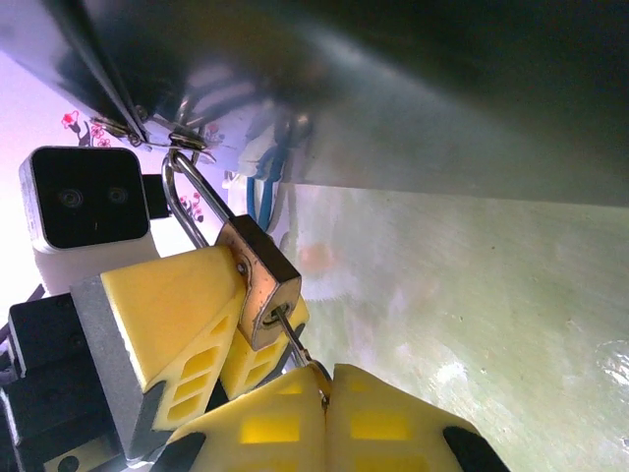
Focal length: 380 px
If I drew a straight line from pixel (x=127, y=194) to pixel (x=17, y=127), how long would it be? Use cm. ~59.2 cm
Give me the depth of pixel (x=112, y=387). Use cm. That's 11.0 cm.
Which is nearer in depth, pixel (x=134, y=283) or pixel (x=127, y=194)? Looks like pixel (x=134, y=283).
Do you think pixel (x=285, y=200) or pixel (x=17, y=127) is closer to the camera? It looks like pixel (x=285, y=200) is nearer.
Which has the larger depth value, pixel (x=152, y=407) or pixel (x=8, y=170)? It would be pixel (x=8, y=170).
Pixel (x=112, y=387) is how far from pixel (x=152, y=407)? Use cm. That's roughly 1.7 cm.
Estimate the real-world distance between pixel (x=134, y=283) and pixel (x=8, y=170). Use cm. ~68.2 cm
